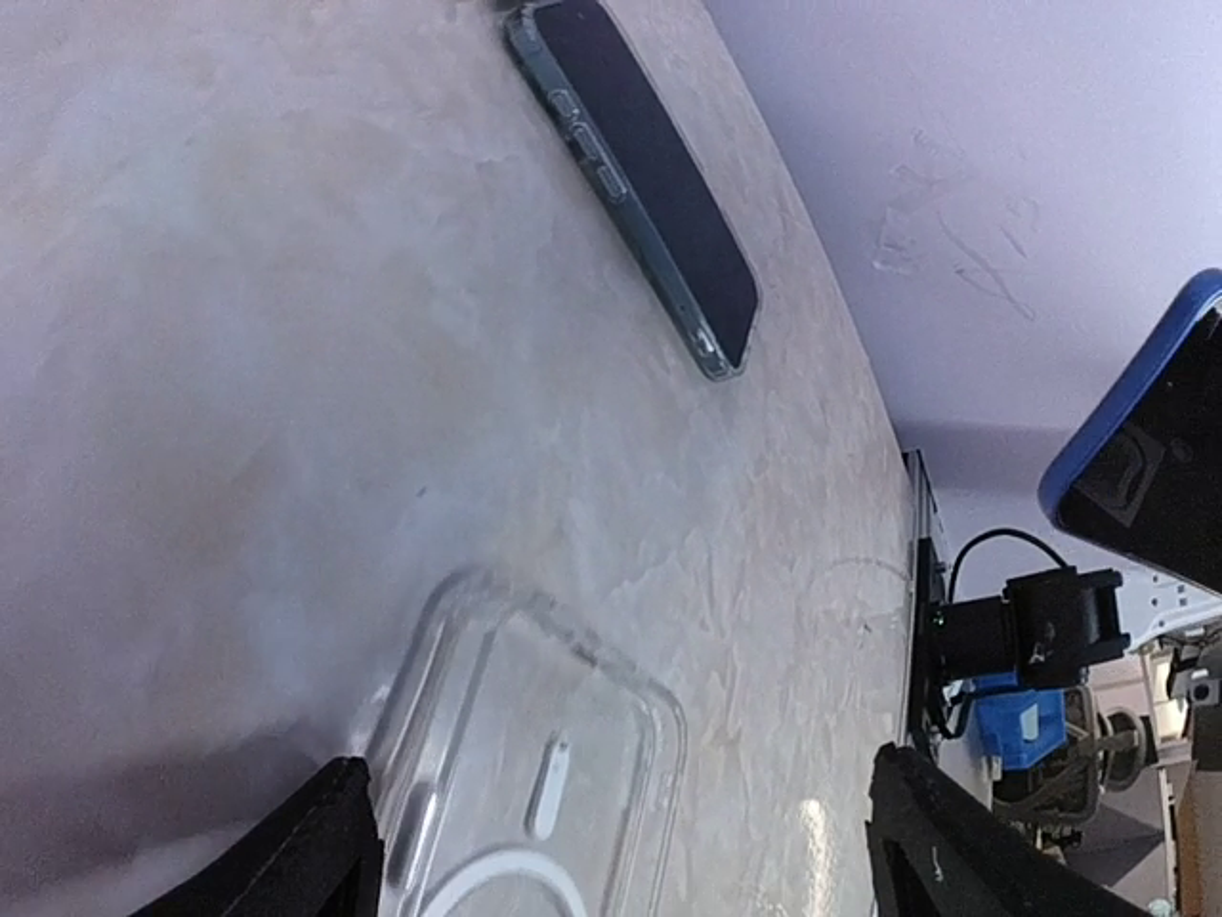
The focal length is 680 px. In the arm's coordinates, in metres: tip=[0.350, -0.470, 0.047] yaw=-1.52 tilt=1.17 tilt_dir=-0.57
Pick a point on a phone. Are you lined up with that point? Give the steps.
Phone: at (575, 58)
Where the gripper would land if lowered vertically: (457, 779)
Gap right in the picture ≈ 0.011 m
Gap up in the picture ≈ 0.205 m
Picture right, in the arm's axes = (cos(yaw), sin(yaw)) = (cos(-1.52), sin(-1.52)) = (0.051, -0.999)
Picture up, in the arm's axes = (-sin(yaw), cos(yaw)) = (0.999, 0.051)
Move = gap right × picture right + gap up × picture up = 0.011 × (0.051, -0.999) + 0.205 × (0.999, 0.051) = (0.205, -0.001) m
New position = tip + move = (0.350, -0.470) + (0.205, -0.001) = (0.555, -0.471) m
Distance to move = √(0.205² + (-0.001)²) = 0.205 m
Lined up (within 0.02 m)? 0.205 ≥ 0.02, so no
